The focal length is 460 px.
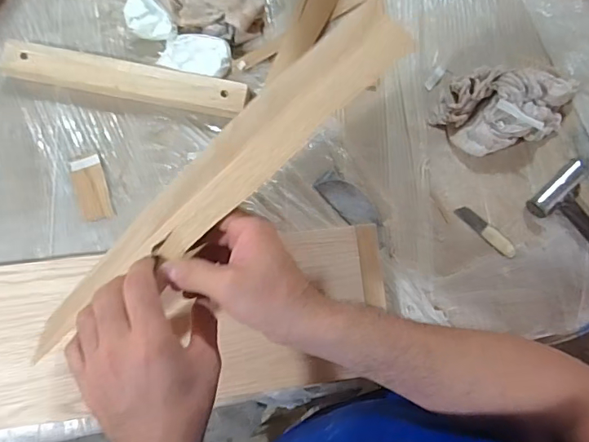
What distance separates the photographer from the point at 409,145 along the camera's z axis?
0.599 meters

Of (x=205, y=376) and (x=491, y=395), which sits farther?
(x=205, y=376)

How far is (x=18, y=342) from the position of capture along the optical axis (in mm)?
574

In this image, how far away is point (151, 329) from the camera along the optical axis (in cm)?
35.0

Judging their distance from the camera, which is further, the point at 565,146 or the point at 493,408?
the point at 565,146

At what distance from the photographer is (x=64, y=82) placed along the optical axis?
2.036ft

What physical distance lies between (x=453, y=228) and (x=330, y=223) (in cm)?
15.9

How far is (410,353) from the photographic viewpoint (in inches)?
13.97

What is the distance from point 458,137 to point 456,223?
4.57 inches

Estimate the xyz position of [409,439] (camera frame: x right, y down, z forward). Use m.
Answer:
(0.090, 0.170, 0.350)

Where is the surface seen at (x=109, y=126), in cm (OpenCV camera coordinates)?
(-23.0, -11.9, 62.6)

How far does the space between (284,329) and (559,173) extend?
1.472 ft

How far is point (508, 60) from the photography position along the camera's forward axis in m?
0.618

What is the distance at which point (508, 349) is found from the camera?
0.354 meters

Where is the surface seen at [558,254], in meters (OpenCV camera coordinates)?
(0.347, 0.043, 0.570)

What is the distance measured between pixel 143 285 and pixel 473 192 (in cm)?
42.4

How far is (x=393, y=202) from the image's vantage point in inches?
23.21

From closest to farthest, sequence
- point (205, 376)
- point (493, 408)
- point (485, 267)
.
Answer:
point (493, 408) → point (205, 376) → point (485, 267)

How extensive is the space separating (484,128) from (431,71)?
113 mm

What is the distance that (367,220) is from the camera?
0.588 metres

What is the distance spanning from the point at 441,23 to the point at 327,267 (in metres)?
0.383

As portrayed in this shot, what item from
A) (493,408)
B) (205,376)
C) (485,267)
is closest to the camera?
(493,408)

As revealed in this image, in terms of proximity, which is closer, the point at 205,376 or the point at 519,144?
the point at 205,376
